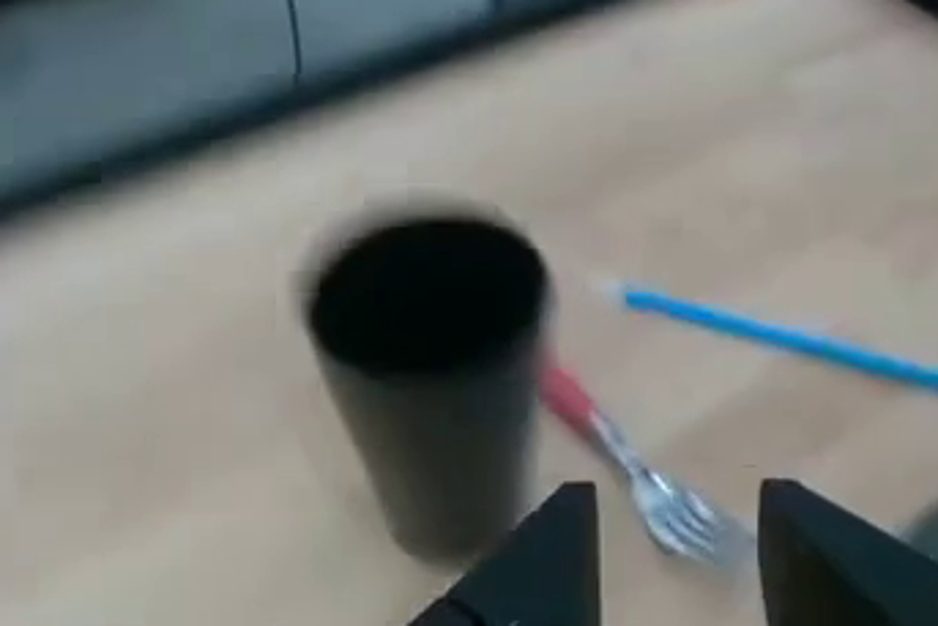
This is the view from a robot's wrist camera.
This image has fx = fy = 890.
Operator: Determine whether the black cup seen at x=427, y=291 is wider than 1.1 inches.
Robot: Yes
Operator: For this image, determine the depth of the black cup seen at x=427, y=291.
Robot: Approx. 31 centimetres
